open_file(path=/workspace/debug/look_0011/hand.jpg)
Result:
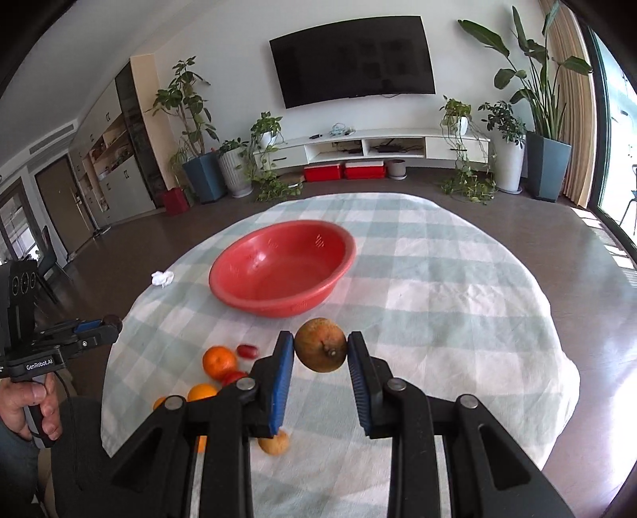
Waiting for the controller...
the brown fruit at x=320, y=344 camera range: 114 millimeters
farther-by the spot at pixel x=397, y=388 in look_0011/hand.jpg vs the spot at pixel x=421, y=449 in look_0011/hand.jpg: 27 millimeters
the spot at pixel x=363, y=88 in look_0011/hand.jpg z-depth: 1603 millimeters
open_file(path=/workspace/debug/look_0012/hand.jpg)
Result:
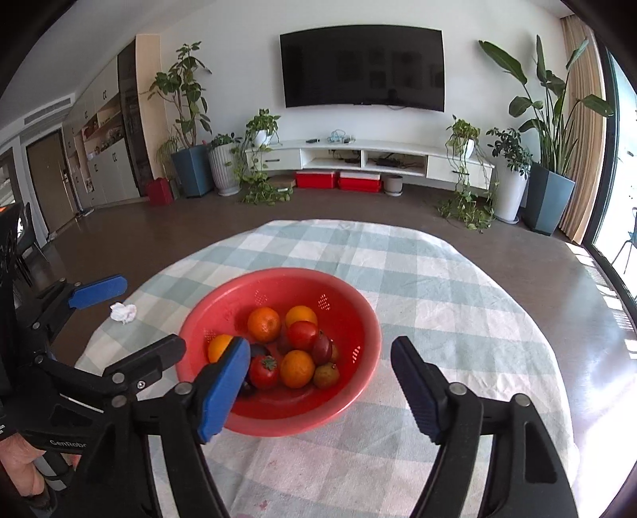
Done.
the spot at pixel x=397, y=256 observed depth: 401 millimeters
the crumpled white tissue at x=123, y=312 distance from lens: 291 millimeters
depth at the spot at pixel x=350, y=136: 1882 millimeters
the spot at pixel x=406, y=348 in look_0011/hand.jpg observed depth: 237 millimeters
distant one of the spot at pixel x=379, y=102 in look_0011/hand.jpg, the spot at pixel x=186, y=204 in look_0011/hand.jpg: the spot at pixel x=186, y=204 in look_0011/hand.jpg
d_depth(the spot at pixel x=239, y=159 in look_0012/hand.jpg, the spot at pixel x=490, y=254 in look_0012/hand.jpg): 759 millimeters
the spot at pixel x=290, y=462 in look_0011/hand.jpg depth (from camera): 166 millimeters
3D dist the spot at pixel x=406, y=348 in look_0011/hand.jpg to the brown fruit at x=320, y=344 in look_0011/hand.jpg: 159 millimeters
